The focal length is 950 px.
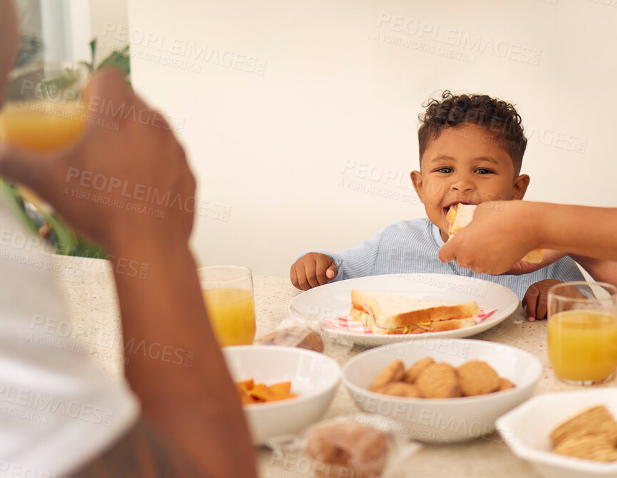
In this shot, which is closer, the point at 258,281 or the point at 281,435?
the point at 281,435

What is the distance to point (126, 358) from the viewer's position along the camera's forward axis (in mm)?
770

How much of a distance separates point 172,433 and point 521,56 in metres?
2.23

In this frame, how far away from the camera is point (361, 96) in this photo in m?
2.97

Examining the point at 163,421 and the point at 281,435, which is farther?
the point at 281,435

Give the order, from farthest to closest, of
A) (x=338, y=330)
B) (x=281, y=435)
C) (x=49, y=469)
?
1. (x=338, y=330)
2. (x=281, y=435)
3. (x=49, y=469)

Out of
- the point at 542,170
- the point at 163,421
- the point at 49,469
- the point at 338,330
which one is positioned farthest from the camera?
the point at 542,170

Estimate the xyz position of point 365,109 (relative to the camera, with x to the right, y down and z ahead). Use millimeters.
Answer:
(179, -404, 2969)

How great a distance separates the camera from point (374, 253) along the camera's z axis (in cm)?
219

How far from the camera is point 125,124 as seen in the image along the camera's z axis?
0.78 meters

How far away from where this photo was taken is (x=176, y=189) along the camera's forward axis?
2.56ft

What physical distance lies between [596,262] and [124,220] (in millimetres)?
1419

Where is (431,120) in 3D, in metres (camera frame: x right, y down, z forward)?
(0.30, -0.29, 2.31)

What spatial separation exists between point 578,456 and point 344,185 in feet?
6.95

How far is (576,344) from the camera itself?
1.26m

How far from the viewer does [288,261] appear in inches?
126

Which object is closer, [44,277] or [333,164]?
[44,277]

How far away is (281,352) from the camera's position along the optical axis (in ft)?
4.29

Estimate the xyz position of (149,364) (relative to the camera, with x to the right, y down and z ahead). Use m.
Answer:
(-0.12, 0.10, 0.74)

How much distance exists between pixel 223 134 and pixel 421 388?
7.07 feet

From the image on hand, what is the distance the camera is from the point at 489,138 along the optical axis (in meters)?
2.16

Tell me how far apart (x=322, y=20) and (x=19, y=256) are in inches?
98.7

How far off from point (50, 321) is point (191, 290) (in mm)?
191
